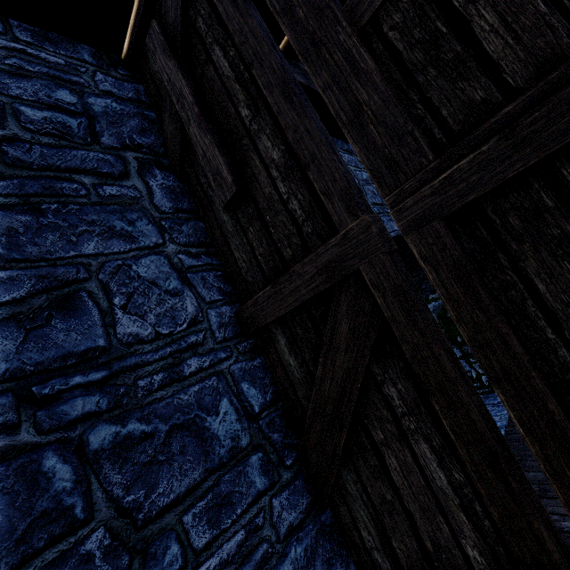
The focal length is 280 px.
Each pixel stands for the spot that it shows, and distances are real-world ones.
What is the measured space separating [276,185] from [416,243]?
1010 millimetres

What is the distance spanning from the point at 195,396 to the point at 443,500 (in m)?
1.51

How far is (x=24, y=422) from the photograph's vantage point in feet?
4.33

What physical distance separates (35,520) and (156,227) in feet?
5.79

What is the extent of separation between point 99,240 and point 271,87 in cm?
146

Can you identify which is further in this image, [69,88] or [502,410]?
[502,410]

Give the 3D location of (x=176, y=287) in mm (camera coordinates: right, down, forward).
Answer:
(-798, 16, 2102)

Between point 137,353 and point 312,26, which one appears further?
point 137,353

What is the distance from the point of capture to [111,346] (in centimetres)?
167

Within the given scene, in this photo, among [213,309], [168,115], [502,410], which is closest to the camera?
[213,309]

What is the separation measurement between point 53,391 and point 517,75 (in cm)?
240

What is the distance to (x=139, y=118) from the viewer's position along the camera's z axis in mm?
2621

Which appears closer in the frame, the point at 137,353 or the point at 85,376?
the point at 85,376

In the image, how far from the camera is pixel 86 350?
1.59 m

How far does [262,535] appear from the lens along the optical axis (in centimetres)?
173

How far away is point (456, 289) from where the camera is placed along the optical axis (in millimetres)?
1212

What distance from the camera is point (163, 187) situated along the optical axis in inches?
95.9

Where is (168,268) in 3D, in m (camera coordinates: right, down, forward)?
(-0.87, -0.12, 2.13)

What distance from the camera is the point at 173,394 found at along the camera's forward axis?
177 cm

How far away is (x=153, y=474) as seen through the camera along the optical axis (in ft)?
5.02

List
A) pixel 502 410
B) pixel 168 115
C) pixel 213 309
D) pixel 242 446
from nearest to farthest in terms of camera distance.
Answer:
pixel 242 446
pixel 213 309
pixel 168 115
pixel 502 410

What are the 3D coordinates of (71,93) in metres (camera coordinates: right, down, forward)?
(-1.71, -1.54, 2.28)

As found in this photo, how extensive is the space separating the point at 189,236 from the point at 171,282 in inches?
19.1
